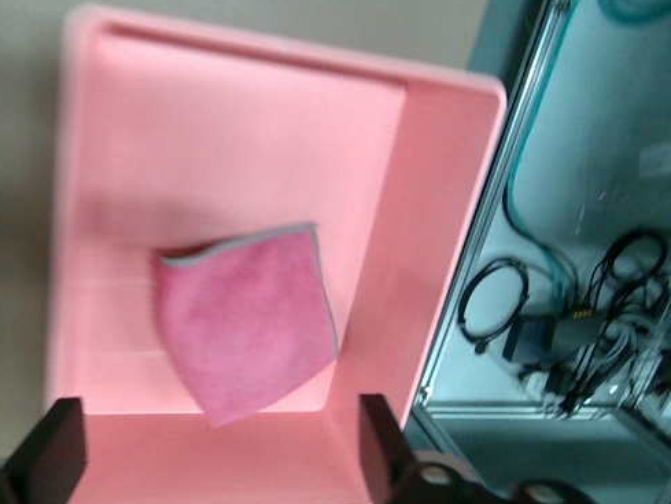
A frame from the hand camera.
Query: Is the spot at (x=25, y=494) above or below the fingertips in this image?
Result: The spot at (x=25, y=494) appears below the fingertips in the image.
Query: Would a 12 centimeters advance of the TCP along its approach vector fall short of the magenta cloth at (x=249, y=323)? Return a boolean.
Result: True
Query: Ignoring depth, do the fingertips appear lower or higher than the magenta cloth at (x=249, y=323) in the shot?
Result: The fingertips are lower in the shot.
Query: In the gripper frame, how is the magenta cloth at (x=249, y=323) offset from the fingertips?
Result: 1 centimeter to the right, 5 centimeters down and 23 centimeters forward.
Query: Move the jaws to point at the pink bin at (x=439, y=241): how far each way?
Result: 13 centimeters to the right and 2 centimeters up.
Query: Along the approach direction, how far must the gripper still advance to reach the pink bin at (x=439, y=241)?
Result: 19 centimeters.
